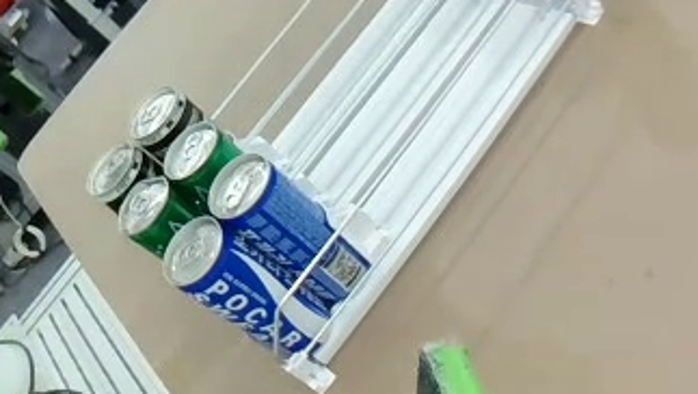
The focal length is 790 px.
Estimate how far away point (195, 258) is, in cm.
51.7
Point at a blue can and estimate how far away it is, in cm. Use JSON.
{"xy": [282, 228], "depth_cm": 52.2}
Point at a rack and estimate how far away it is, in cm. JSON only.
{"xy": [400, 98], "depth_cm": 68.1}
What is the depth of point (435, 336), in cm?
53.2
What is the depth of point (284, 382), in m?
0.595
